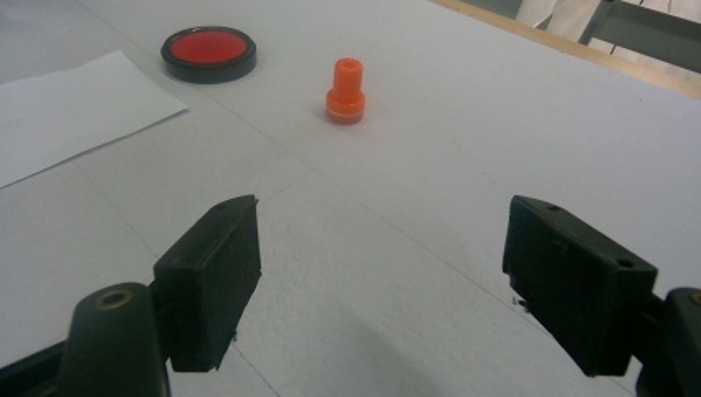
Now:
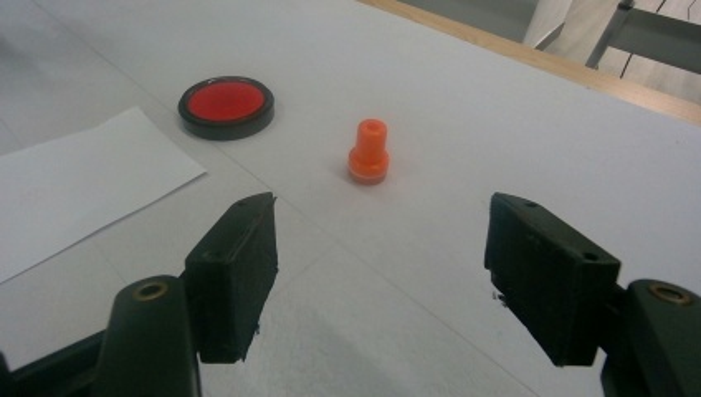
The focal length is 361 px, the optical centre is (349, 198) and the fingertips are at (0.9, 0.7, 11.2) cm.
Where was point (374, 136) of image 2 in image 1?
[350, 73]
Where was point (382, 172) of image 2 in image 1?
[359, 112]
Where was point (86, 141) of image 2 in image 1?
[68, 79]
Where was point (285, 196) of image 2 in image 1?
[263, 131]
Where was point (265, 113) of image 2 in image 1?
[247, 59]
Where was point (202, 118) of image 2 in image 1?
[185, 61]
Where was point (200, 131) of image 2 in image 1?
[183, 74]
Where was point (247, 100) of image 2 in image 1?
[229, 47]
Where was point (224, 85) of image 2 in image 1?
[207, 33]
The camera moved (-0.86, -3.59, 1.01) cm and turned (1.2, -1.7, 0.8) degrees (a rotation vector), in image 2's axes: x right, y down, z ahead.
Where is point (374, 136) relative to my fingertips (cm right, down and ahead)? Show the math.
In image 1: (350, 73)
Lens distortion: small
Corrected for the turn = (350, 73) rotated by (-1.2, 1.7, -0.8) degrees = (359, 81)
Parallax in y = 81 − 136 = -55 px
Pixels from centre = 81 − 198 = -117 px
Depth = (focal length × move down − pixels from centre × move ahead) ÷ parallax = (361 × (-3.59) − (-117) × 1.01) ÷ (-55) = (-1295.99 − (-118.17)) ÷ (-55) = -1177.82 ÷ (-55) = 21.4 cm
Right of the camera = (x − centre x) × depth ÷ focal length = (374 − 349) × 21.4 ÷ 361 = 1.5 cm
Down from the camera = (y − centre y) × depth ÷ focal length = (136 − 198) × 21.4 ÷ 361 = -3.7 cm
Offset = (right, down, depth) − fingertips = (1.5, -3.7, 21.4) − (0.9, 0.7, 11.2) = (0.6, -4.4, 10.2) cm
Is that point where the fingertips would close? no
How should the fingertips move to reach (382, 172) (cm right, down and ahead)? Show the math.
In image 1: (359, 112)
Lens distortion: small
Corrected for the turn = (359, 112) rotated by (-1.2, 1.7, -0.8) degrees = (369, 120)
Parallax in y = 120 − 172 = -52 px
Pixels from centre = 120 − 198 = -78 px
Depth = (focal length × move down − pixels from centre × move ahead) ÷ parallax = (361 × (-3.59) − (-78) × 1.01) ÷ (-52) = (-1295.99 − (-78.78)) ÷ (-52) = -1217.21 ÷ (-52) = 23.4 cm
Right of the camera = (x − centre x) × depth ÷ focal length = (382 − 349) × 23.4 ÷ 361 = 2.1 cm
Down from the camera = (y − centre y) × depth ÷ focal length = (172 − 198) × 23.4 ÷ 361 = -1.7 cm
Offset = (right, down, depth) − fingertips = (2.1, -1.7, 23.4) − (0.9, 0.7, 11.2) = (1.2, -2.4, 12.2) cm
Is that point where the fingertips would close? no
